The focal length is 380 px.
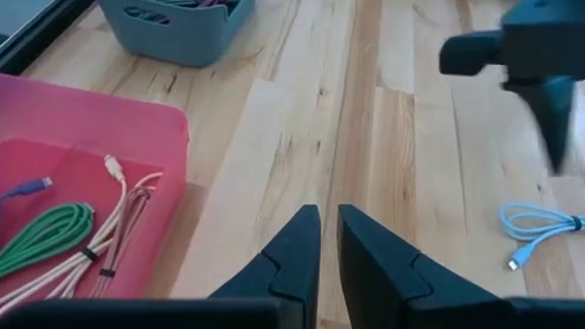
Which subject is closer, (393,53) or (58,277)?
(58,277)

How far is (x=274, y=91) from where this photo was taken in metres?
0.403

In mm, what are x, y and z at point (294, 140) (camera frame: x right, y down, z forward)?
(2, -23, 364)

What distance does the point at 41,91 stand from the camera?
287 millimetres

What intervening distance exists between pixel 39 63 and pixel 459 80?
18.25 inches

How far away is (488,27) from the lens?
52.6 cm

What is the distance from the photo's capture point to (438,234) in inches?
12.49

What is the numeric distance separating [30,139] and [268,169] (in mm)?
208

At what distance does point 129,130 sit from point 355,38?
0.303 m

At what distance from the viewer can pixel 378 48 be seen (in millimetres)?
468

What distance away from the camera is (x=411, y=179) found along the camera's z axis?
350 millimetres

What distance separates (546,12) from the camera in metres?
0.180

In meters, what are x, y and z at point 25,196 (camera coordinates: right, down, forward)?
(-0.209, 0.025, 0.298)

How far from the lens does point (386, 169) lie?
1.163 feet

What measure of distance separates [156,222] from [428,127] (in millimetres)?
278

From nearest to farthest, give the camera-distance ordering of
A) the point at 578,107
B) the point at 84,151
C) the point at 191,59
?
the point at 84,151 → the point at 191,59 → the point at 578,107

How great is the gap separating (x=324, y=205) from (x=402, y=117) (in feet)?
0.469

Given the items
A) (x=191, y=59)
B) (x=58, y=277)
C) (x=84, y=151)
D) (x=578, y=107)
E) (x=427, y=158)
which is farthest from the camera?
(x=578, y=107)

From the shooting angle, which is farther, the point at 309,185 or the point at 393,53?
the point at 393,53

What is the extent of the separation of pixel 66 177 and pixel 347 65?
307mm

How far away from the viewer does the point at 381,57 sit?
1.505 ft

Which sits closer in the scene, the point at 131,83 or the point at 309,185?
the point at 309,185

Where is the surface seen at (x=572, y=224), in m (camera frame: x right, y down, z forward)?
(0.246, 0.053, 0.331)
